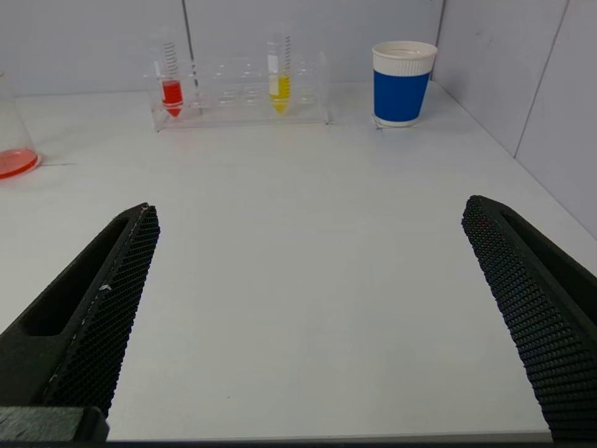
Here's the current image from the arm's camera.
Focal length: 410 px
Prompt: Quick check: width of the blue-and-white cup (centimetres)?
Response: 6.4

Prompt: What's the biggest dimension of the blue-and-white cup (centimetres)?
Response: 11.0

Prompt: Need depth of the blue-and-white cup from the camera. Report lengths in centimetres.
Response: 49.7

